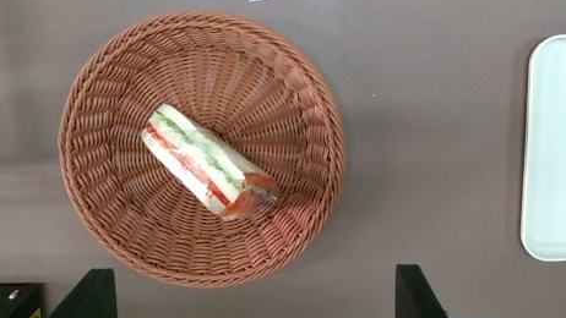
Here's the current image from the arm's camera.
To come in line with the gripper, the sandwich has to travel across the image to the right.
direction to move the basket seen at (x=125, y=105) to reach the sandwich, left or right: right
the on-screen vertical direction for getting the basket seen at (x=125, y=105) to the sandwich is down
